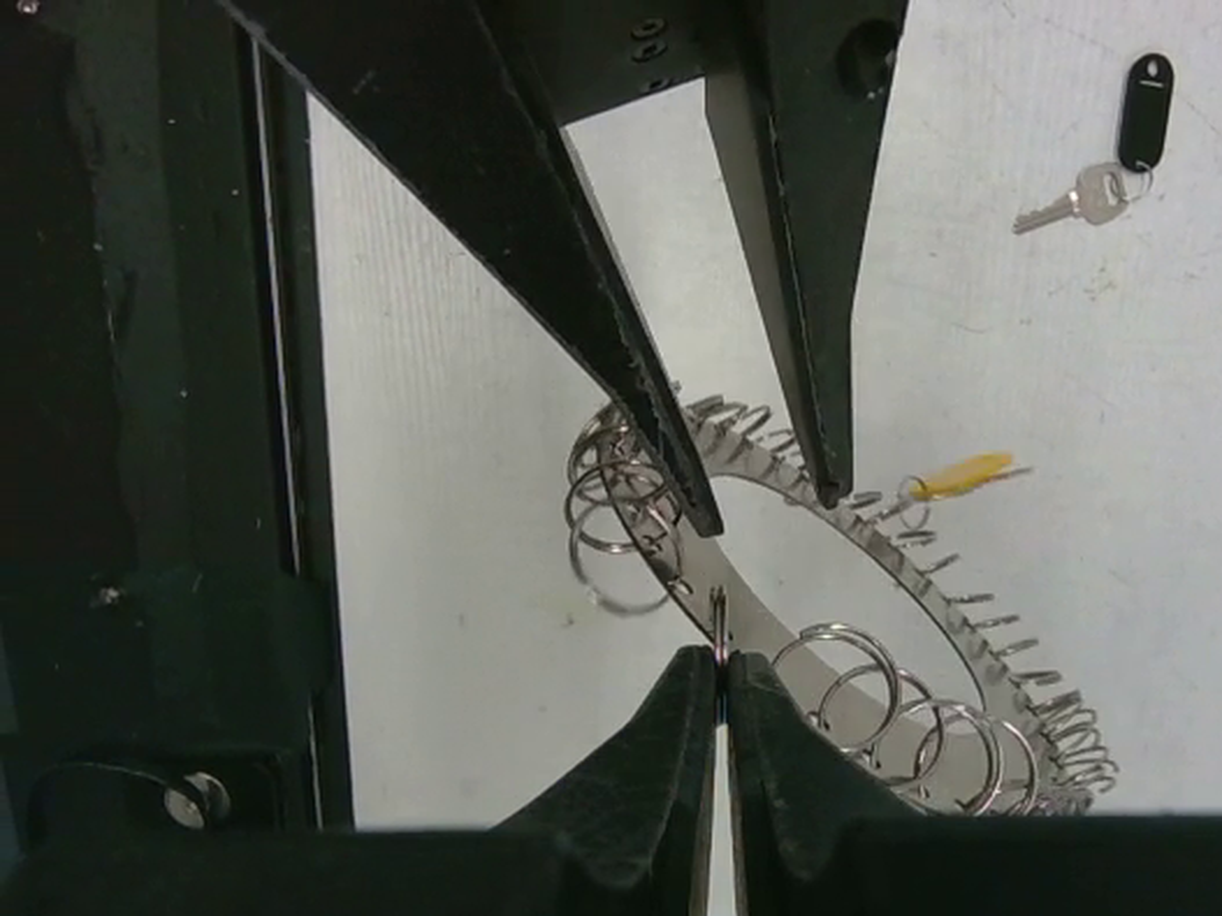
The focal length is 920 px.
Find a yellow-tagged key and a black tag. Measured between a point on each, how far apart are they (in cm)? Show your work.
Yellow-tagged key: pixel (970, 474), depth ≈ 43.5 cm
Black tag: pixel (1151, 80), depth ≈ 39.5 cm
Gap across the image ≈ 18.3 cm
Depth gap = 43.5 − 39.5 = 4.0 cm
Straight-line distance = √(gap across the image² + depth gap²) = √(18.3² + 4.0²) = 18.7 cm
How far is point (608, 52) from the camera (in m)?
0.14
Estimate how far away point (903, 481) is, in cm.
43.3
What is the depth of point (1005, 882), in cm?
3.2
